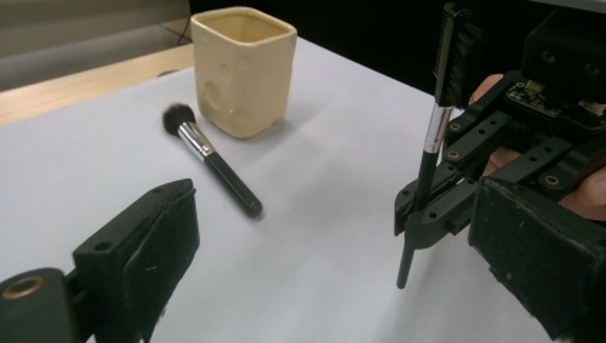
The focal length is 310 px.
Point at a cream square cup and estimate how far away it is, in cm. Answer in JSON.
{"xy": [243, 67], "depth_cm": 27.8}
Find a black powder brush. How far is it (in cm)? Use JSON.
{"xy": [210, 163], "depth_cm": 29.1}
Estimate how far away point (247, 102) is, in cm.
30.3
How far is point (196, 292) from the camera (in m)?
0.215
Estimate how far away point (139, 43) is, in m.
1.582
